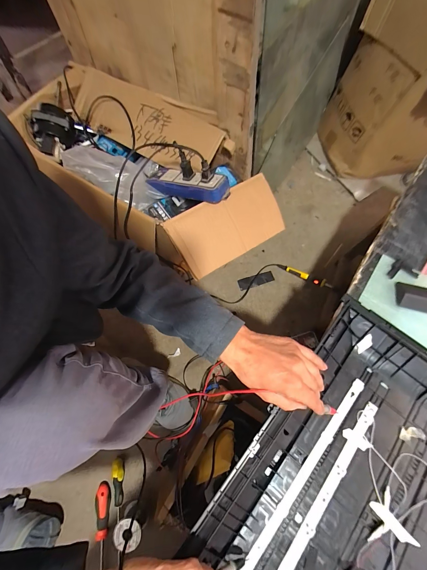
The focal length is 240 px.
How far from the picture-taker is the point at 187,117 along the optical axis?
0.533 metres

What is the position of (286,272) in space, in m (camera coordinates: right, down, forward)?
(0.231, -0.040, 0.751)

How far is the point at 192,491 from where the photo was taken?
49.2cm

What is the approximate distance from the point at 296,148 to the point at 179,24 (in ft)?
1.909

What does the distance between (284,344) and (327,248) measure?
0.569m

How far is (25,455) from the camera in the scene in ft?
0.628

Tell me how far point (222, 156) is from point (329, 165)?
508 millimetres

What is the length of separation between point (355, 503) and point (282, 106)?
780mm

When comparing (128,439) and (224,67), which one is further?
(224,67)

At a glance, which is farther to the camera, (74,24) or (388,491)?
(74,24)

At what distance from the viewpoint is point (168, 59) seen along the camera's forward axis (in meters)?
0.450

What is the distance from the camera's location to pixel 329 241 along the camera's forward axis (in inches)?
31.26

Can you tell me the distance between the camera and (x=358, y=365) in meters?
0.397

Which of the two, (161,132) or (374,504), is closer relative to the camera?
(374,504)

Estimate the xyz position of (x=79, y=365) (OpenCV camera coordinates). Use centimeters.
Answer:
(-14.8, 8.9, 26.1)

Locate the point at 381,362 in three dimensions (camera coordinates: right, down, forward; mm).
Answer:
(279, 129, 393)

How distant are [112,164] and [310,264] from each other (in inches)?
24.30

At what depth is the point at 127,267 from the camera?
342 mm

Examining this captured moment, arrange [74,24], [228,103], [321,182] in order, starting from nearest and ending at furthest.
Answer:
[228,103]
[74,24]
[321,182]

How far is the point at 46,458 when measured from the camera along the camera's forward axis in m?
0.199

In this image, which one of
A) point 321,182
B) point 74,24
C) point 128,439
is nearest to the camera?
point 128,439

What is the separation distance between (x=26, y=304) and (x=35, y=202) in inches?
3.69

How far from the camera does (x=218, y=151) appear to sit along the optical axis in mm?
579
